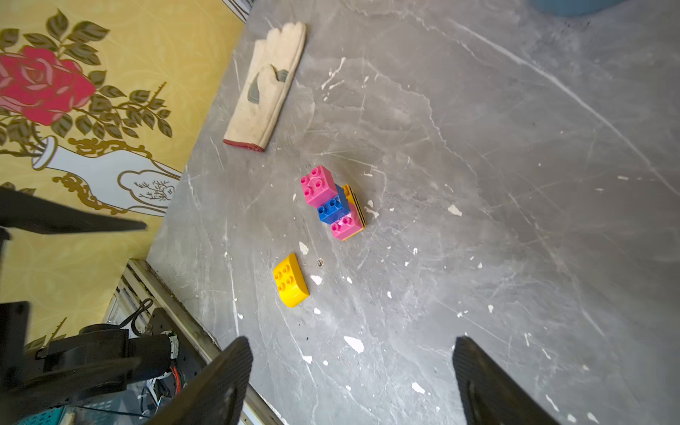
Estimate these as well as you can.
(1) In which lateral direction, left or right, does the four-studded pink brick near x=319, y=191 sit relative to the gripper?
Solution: left
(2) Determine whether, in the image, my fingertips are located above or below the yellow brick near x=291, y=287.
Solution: below
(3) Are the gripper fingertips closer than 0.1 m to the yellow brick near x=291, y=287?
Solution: nope
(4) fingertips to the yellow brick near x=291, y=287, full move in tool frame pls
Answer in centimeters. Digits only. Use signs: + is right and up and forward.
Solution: [-7.8, -13.9, 18.5]
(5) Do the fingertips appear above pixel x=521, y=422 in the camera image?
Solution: yep
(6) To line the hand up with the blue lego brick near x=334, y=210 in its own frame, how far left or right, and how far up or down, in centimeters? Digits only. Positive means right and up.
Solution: [-1.8, -3.1]
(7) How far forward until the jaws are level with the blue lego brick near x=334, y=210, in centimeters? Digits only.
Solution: 18.4
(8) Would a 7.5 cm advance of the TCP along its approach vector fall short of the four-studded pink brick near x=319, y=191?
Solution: yep
